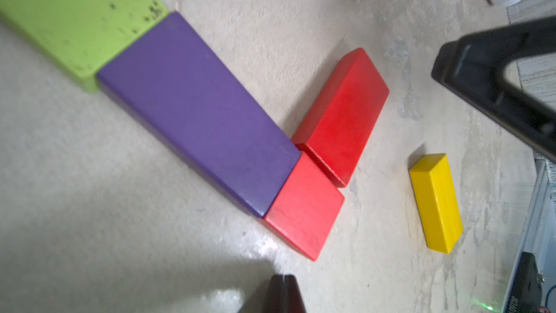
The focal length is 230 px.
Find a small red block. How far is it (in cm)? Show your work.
Position in the image: (306, 206)
Endpoints: (288, 241), (326, 176)
Size in pixels = √((326 - 288)² + (241 - 176)²) = 75 px
Real size ≈ 2.9 cm
Distance = focal length × real size / size in pixels = 230 × 2.9 / 75 = 8.9 cm
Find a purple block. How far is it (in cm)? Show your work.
Position in the image: (169, 80)
Endpoints: (174, 150), (243, 87)
Size in pixels = √((243 - 174)² + (150 - 87)²) = 93 px
Real size ≈ 2.9 cm
Distance = focal length × real size / size in pixels = 230 × 2.9 / 93 = 7.2 cm
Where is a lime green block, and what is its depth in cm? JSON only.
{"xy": [82, 6], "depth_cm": 5.5}
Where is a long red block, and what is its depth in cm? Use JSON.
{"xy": [334, 131], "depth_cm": 10.2}
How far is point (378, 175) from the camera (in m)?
0.139
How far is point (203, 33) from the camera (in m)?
0.084
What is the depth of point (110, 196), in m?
0.067
